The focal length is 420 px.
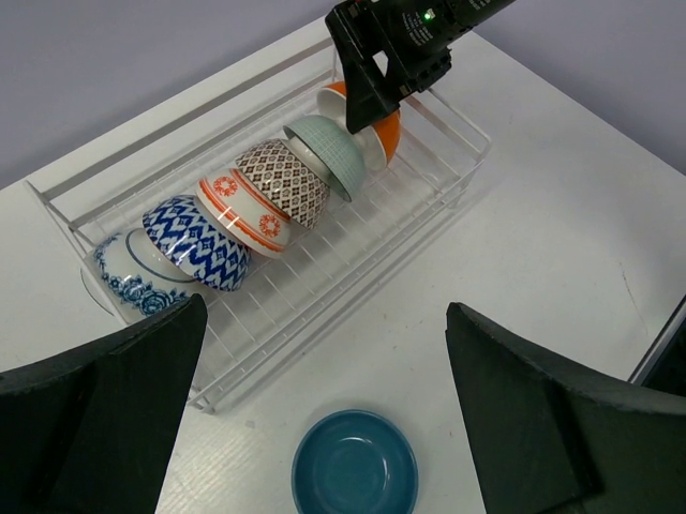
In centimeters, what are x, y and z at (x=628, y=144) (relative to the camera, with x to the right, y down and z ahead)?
(45.2, -18.2, 65.3)

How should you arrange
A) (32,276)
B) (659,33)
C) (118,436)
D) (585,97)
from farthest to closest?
(585,97) → (659,33) → (32,276) → (118,436)

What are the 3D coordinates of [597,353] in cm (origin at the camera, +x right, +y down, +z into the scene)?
(30.7, 11.3, 49.9)

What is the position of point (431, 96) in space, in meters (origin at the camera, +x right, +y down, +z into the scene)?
(0.142, -0.258, 0.661)

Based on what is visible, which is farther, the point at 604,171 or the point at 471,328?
the point at 604,171

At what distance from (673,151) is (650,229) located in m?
0.169

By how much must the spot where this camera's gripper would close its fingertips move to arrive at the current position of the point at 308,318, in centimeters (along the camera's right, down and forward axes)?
(-3.3, 5.1, 34.1)

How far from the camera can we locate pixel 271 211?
408mm

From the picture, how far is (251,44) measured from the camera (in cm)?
67.4

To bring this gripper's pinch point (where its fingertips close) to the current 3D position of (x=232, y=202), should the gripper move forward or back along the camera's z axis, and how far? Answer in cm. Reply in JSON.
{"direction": "forward", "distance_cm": 24.3}

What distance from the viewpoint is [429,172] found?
59.5 cm

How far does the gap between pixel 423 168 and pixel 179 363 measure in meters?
0.526

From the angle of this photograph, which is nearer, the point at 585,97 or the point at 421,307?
the point at 421,307

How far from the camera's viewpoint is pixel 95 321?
46.7 centimetres

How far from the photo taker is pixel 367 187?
0.575m

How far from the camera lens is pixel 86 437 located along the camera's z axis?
8.2 cm

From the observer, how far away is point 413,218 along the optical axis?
56.1cm

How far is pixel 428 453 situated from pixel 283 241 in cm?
26.8

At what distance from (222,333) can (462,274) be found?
30.0 cm

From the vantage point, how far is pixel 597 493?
0.064 metres

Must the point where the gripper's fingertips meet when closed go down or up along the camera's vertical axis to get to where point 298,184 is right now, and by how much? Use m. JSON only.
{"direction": "up", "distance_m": 0.092}

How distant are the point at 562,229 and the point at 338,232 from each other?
309mm

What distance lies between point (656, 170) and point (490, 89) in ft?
0.922

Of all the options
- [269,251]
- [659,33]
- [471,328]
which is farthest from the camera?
[659,33]

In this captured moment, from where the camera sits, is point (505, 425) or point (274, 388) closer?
point (505, 425)

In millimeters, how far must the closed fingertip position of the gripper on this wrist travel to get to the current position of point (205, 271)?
258

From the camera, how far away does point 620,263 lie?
556 mm
